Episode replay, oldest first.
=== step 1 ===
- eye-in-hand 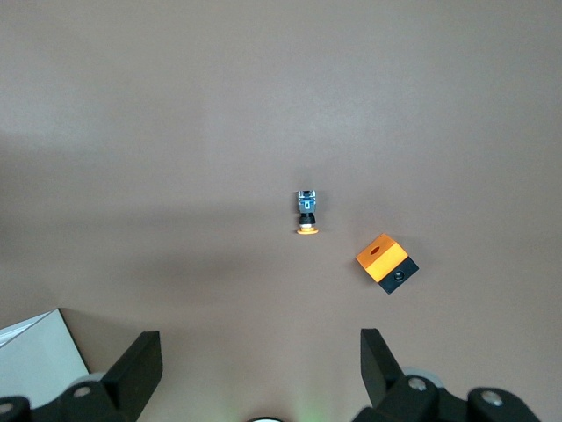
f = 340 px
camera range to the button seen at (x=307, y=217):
60.6 cm
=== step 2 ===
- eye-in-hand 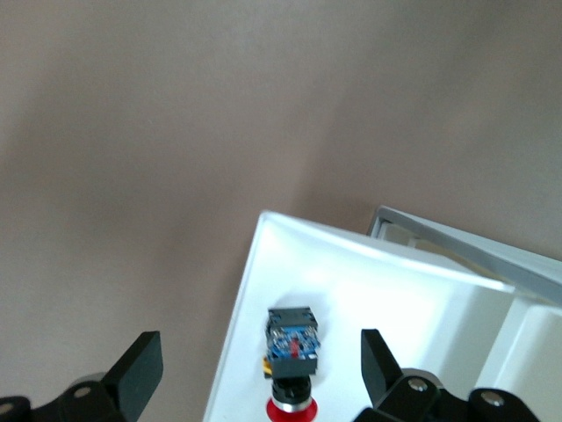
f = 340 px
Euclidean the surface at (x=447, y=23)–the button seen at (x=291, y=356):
37.4 cm
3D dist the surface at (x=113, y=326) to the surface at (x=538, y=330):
41.7 cm
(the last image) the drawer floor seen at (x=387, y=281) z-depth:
25.6 cm
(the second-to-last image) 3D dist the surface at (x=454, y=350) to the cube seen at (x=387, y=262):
28.9 cm
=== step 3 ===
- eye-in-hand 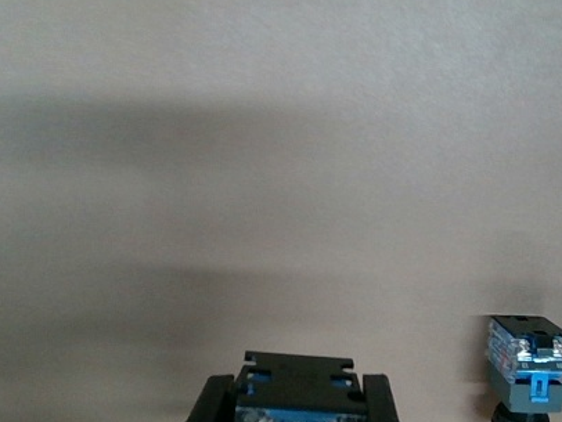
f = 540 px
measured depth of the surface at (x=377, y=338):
27.8 cm
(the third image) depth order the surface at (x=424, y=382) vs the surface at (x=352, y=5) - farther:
the surface at (x=424, y=382)
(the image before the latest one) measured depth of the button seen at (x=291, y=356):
23.0 cm
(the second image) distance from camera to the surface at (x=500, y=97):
39.2 cm
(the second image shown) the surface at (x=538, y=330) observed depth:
25.8 cm
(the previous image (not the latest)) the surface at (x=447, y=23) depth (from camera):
36.6 cm
